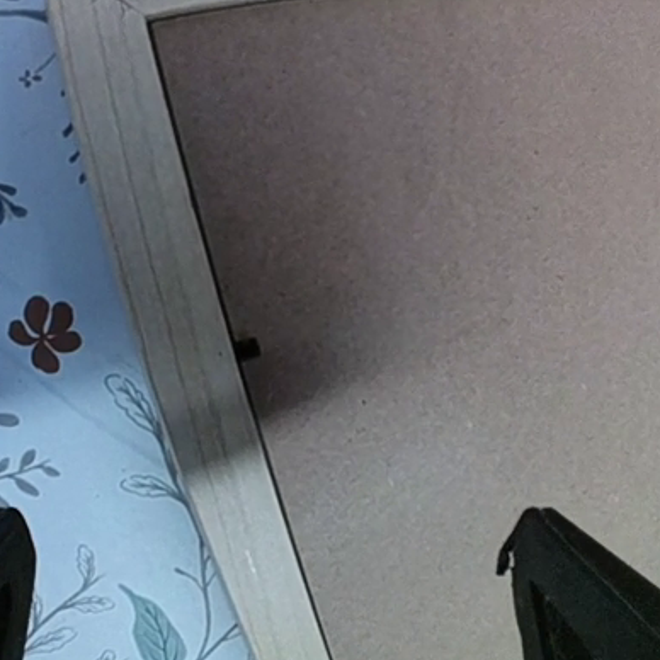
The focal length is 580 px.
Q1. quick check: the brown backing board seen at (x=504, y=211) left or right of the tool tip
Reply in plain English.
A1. From the hand's current position, the brown backing board seen at (x=504, y=211) is to the right.

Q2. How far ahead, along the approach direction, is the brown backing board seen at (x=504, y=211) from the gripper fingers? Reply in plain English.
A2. The along-axis distance from the fingertips to the brown backing board seen at (x=504, y=211) works out to 2.8 inches.

